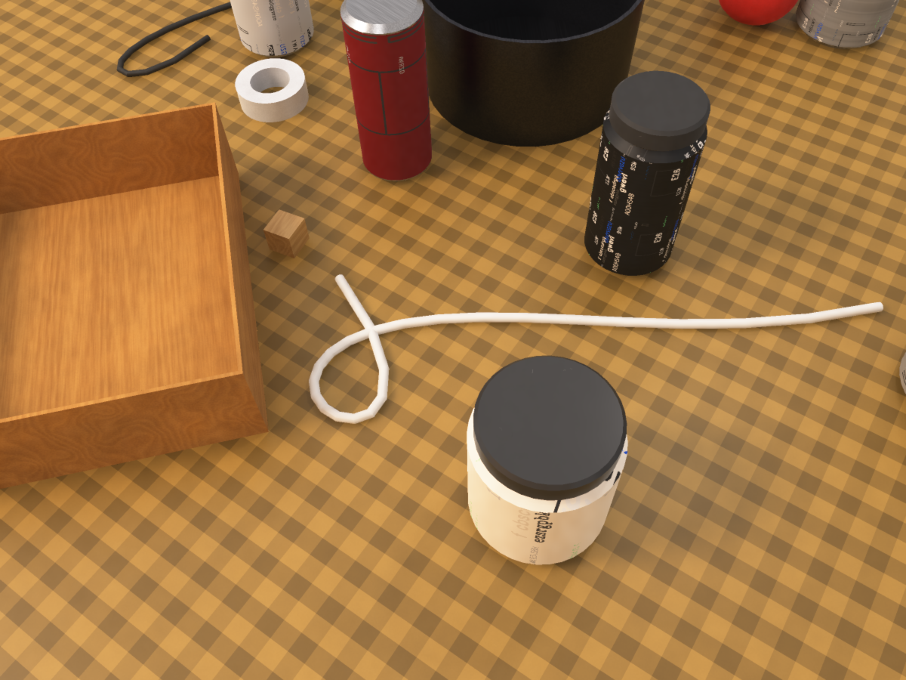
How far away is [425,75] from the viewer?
0.55 metres

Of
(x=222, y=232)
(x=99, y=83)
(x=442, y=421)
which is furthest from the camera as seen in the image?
(x=99, y=83)

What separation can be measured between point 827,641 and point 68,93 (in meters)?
0.68

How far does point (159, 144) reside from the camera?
582 millimetres

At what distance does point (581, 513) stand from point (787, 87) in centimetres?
45.1

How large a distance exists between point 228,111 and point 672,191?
37.2 cm

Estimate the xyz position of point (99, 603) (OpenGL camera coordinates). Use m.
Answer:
(-0.191, -0.142, -0.441)

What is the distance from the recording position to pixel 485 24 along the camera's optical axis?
71.4 centimetres

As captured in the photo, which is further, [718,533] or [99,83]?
[99,83]

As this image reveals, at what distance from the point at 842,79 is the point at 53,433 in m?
0.64

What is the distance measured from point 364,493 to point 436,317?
12.7 cm

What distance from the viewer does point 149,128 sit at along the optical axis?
0.57 m

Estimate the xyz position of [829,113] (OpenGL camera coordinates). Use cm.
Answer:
(29.8, 17.9, -64.6)

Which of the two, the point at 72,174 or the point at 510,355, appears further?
the point at 72,174

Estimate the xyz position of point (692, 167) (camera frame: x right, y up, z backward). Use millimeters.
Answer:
(141, 102, -480)

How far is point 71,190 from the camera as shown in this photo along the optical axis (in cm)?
59.7

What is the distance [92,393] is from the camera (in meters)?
0.51

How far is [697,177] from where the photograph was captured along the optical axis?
1.999 feet

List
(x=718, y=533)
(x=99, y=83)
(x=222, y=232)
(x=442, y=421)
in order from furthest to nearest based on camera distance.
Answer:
(x=99, y=83), (x=222, y=232), (x=442, y=421), (x=718, y=533)

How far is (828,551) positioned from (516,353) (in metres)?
0.21

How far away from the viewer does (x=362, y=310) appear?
539mm

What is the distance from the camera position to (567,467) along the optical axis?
0.37 meters

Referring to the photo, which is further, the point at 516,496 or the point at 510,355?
the point at 510,355
